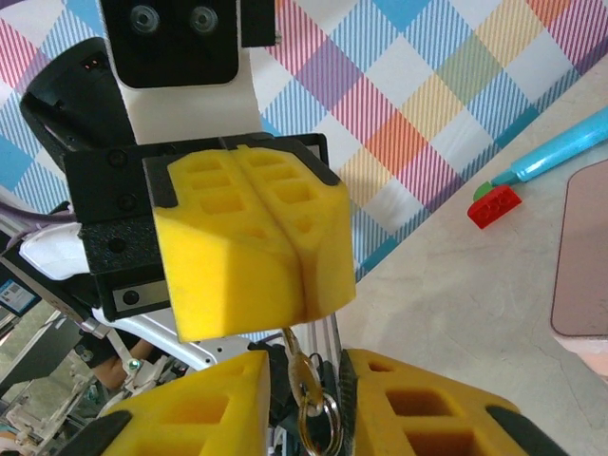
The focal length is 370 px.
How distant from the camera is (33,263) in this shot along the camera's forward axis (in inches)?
15.43

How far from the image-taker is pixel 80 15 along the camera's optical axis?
0.605 m

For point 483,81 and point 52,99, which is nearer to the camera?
point 52,99

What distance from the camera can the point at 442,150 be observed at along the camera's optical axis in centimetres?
70.2

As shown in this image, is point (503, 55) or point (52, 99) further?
point (503, 55)

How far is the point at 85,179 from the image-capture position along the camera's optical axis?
0.124 metres

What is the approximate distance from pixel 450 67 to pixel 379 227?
316mm

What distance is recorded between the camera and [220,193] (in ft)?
0.309

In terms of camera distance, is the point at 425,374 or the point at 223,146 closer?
the point at 425,374

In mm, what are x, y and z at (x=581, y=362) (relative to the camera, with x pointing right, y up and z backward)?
(237, -112, -311)

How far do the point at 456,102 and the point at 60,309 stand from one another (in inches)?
27.34

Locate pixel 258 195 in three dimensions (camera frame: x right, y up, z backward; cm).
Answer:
(-1.0, 0.9, -9.5)

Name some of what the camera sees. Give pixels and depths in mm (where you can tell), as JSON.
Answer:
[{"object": "key", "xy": [302, 367]}, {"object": "red block", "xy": [495, 203], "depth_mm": 508}, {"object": "pink tin", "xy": [581, 252], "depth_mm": 280}, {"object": "turquoise tube", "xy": [560, 152], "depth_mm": 470}]

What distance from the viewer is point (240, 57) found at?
13.6 centimetres

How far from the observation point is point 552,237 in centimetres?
42.1

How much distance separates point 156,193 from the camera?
9.2cm

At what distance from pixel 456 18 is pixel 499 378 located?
57.1cm
